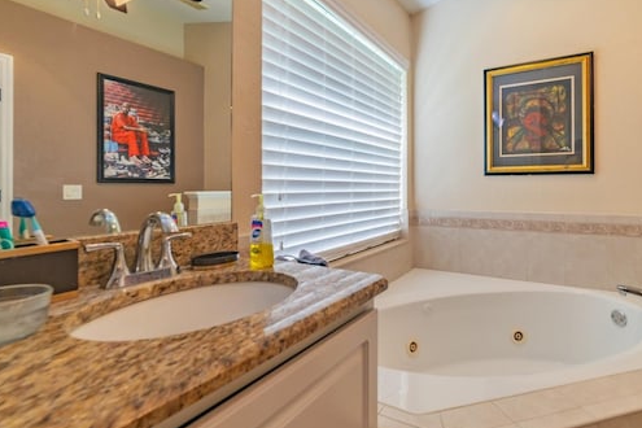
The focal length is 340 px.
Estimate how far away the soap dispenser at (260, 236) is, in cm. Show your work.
Endpoints: (261, 194), (261, 270)
True size: about 23.2 cm
Size in pixels = 270 - 194 = 76 px
Distance = focal length * true size / size in pixels = 340 * 23.2 / 76 = 103.8 cm
